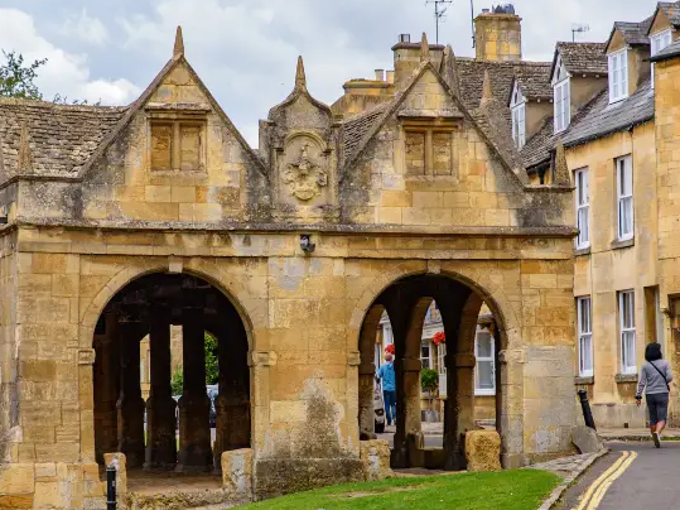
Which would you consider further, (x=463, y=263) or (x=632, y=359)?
(x=632, y=359)

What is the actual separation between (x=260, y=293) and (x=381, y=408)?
69.9 feet

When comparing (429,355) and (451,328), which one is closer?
(451,328)

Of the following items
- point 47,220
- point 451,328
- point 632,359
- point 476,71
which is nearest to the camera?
point 47,220

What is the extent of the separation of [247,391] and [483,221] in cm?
841

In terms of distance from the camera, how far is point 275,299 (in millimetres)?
27561

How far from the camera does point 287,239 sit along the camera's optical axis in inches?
1090

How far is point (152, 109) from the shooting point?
27.2m

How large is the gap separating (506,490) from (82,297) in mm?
7812

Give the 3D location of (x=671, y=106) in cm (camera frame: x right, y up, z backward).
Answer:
(740, 331, -3764)

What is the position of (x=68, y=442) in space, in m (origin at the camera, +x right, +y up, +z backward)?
(-4.23, -2.92, -26.04)

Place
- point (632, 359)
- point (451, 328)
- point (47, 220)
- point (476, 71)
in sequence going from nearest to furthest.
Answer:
point (47, 220) < point (451, 328) < point (632, 359) < point (476, 71)

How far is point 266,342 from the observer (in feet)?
90.0

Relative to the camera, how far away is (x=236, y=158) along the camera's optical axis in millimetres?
27729

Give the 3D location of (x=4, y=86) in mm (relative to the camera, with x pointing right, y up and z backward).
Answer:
(-11068, 5556, -55071)

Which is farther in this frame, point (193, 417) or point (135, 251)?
point (193, 417)

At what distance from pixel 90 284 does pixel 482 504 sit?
815 cm

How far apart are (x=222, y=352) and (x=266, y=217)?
313 inches

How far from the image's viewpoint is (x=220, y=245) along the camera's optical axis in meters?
27.4

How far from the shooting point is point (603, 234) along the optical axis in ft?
137

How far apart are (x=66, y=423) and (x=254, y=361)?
3.26m

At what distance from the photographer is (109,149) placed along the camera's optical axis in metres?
26.9

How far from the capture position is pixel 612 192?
41.2 meters
